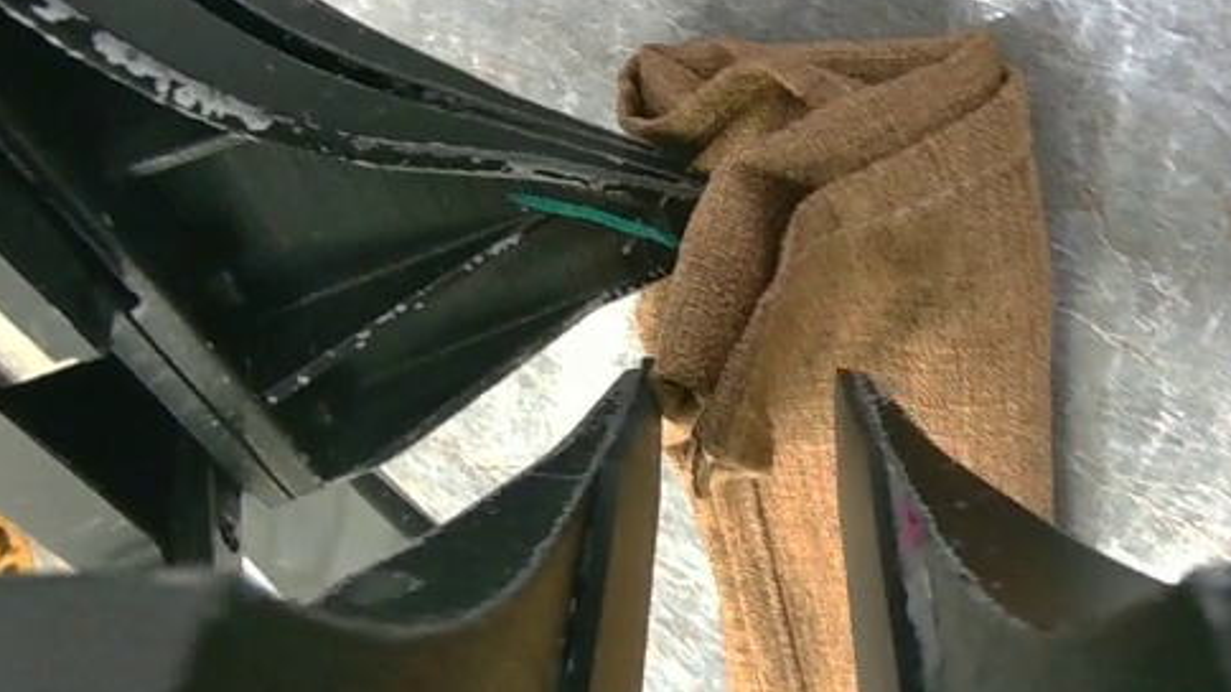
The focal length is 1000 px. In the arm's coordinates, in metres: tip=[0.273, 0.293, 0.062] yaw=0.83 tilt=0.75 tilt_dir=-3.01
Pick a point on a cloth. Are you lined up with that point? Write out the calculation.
Cloth: at (863, 237)
Spot straight below the gripper: (747, 393)
Error right in the image ~ 0.007 m
Error up in the image ~ 0.020 m
Image right, in the arm's axes = (cos(yaw), sin(yaw)) = (cos(0.83), sin(0.83)) = (0.675, 0.738)
Image up, in the arm's axes = (-sin(yaw), cos(yaw)) = (-0.738, 0.675)
Move = error right * image right + error up * image up = 0.007 * (0.675, 0.738) + 0.020 * (-0.738, 0.675) = (-0.010, 0.019) m
New position = tip + move = (0.273, 0.293) + (-0.010, 0.019) = (0.263, 0.312) m
Length of the move = sqrt((-0.010)**2 + 0.019**2) = 0.021 m
Lined up (within 0.02 m)? 0.021 >= 0.02, so no
